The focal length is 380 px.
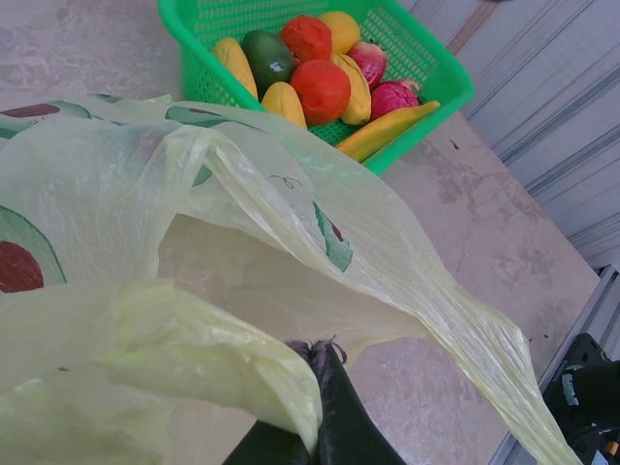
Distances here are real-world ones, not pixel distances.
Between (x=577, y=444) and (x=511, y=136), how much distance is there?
1.641 feet

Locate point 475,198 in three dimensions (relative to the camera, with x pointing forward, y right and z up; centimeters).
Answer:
(56.0, 25.2, 4.8)

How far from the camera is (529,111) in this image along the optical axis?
0.653m

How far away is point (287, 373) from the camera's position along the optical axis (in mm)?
75

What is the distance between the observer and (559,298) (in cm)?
52.6

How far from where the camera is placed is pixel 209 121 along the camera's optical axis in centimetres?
22.6

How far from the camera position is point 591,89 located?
58.4 centimetres

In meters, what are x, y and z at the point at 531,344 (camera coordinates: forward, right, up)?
(0.456, 0.275, -0.139)

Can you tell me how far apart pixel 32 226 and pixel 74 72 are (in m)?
0.298

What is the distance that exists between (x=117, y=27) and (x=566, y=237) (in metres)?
0.767

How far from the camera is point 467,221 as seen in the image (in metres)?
0.522

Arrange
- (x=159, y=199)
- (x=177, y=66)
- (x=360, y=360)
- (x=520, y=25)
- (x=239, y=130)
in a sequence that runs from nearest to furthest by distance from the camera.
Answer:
1. (x=159, y=199)
2. (x=239, y=130)
3. (x=360, y=360)
4. (x=177, y=66)
5. (x=520, y=25)

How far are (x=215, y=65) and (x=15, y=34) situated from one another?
0.214m

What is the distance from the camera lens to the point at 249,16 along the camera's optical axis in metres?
0.439

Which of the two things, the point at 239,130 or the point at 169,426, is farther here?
the point at 169,426

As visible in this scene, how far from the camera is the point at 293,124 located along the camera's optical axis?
27.7 centimetres

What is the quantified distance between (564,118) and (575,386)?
432mm

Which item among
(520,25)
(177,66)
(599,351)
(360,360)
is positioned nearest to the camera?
(360,360)

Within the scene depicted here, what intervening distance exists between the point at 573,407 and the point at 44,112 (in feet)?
1.774

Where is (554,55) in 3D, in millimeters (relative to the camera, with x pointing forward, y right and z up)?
(603, 401, 282)

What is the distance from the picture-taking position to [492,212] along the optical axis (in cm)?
56.1

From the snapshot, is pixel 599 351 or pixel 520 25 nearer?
pixel 599 351

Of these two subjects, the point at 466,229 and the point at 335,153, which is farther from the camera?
the point at 466,229
